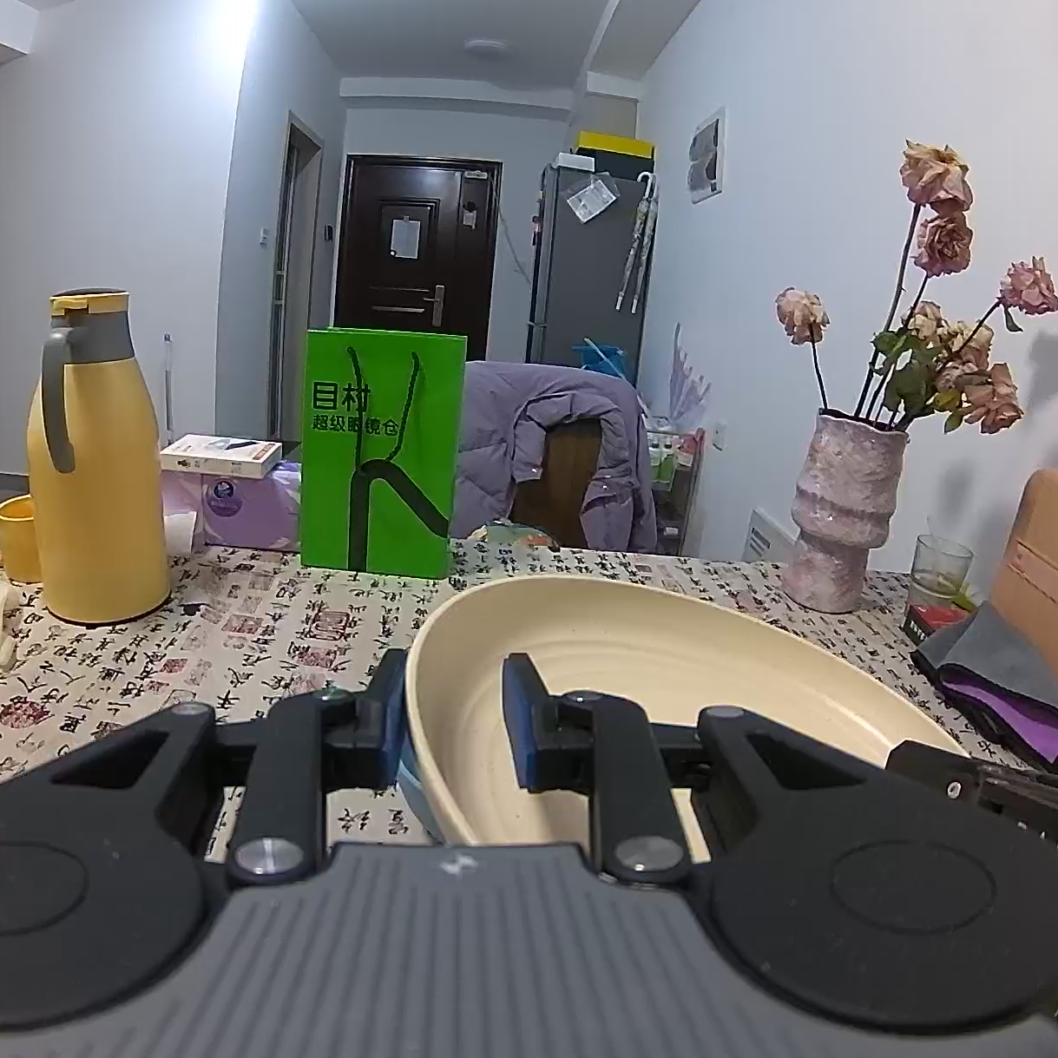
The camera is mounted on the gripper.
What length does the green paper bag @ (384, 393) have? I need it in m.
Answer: About 0.276 m.
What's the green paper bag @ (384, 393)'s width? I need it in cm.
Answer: About 17.2 cm.
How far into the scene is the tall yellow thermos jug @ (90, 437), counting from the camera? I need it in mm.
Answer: About 515 mm.
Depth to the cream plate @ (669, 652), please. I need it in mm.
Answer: About 223 mm.
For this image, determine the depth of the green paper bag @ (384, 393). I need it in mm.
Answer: About 700 mm.
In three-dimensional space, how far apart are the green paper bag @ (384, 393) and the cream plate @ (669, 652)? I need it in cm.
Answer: About 53.2 cm.
